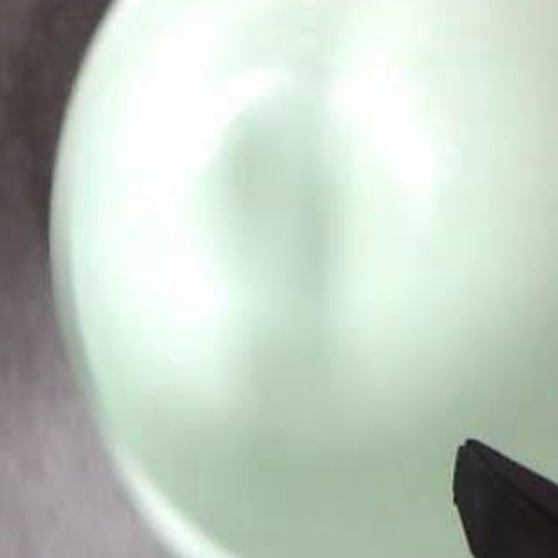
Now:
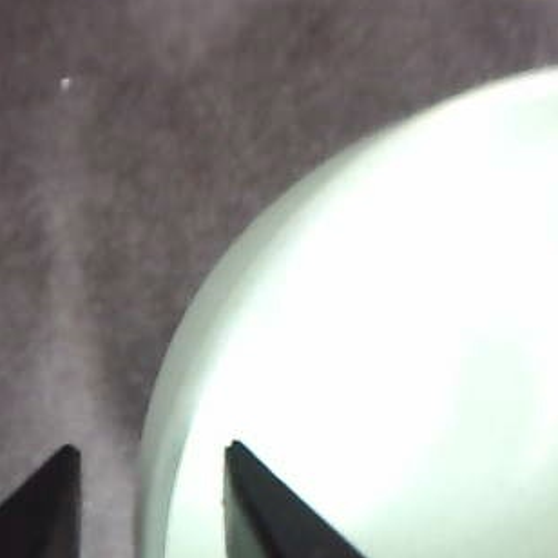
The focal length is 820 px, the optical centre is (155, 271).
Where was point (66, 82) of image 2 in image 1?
out of view
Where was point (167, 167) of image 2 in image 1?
[73, 19]
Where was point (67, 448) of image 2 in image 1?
on the gripper
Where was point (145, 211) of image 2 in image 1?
[56, 55]
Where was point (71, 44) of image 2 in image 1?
out of view
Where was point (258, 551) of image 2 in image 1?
on the gripper
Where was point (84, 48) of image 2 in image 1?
out of view
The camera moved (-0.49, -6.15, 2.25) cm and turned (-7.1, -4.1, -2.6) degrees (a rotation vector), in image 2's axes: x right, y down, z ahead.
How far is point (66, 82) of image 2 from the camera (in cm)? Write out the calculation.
Same point in image 1: out of view, so can't triangulate
Depth ≈ 15.4 cm
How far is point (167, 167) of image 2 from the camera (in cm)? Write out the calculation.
Same point in image 1: (73, 19)
Lens distortion: small
With the camera's turn undone = (73, 19) rotated by (7.1, 4.1, 2.6) degrees = (144, -98)
Disparity in y = -98 - 167 = -265 px
Pixels from centre = -98 - 271 = -369 px
Depth = (focal length · move down - pixels from centre · move ahead) / disparity = (820 · (-6.15) - (-369) · 2.25) / (-265) = (-5043 - (-830.25)) / (-265) = -4212.75 / (-265) = 15.9 cm
